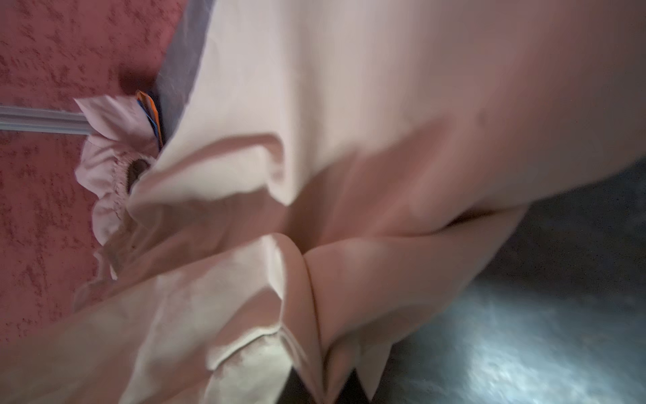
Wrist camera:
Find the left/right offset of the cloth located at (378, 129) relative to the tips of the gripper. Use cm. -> right by 3.0
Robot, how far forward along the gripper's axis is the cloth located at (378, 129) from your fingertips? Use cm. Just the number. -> 5.1
